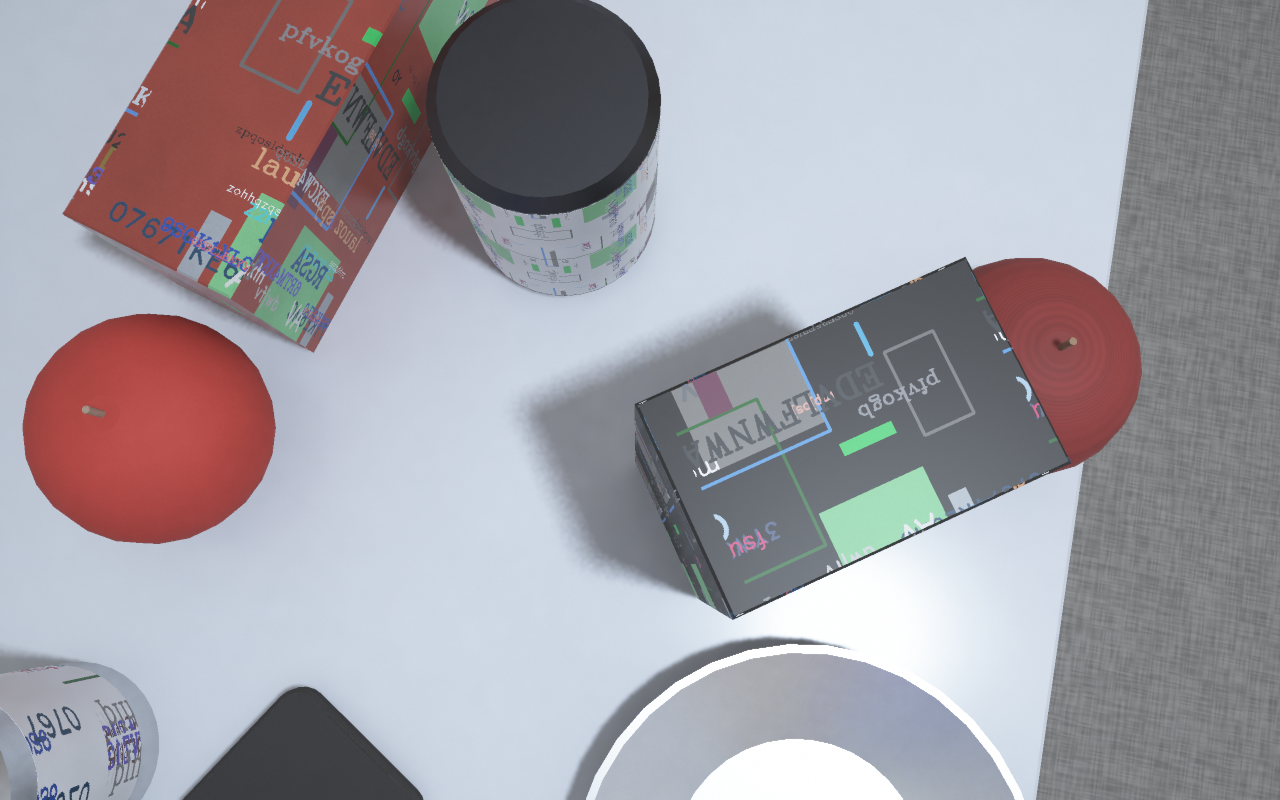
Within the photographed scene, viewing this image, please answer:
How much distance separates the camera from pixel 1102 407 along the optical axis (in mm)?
358

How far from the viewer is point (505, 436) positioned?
42.4 centimetres

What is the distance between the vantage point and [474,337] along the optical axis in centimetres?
43.0

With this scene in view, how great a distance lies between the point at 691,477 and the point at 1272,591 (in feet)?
3.391

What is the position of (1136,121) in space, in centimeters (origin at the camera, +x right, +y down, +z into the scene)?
(53.6, -30.1, 114.5)

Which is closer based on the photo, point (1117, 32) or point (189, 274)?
point (189, 274)

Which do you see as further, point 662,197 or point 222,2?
point 662,197

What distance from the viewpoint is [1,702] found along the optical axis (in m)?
0.330

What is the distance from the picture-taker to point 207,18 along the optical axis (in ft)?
1.161

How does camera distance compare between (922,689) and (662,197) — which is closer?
(922,689)

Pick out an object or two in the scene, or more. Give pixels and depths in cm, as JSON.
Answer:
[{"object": "can", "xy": [550, 139], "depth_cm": 32.7}]

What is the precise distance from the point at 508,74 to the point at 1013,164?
0.742 feet

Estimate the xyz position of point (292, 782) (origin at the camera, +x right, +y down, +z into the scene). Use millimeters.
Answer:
(-130, 143, 396)

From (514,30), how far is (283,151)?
0.282ft

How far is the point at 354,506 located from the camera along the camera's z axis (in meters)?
0.420

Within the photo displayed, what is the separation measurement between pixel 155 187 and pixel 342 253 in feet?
0.255

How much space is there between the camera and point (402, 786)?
396 millimetres

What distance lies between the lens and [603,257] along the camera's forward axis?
38.9 cm
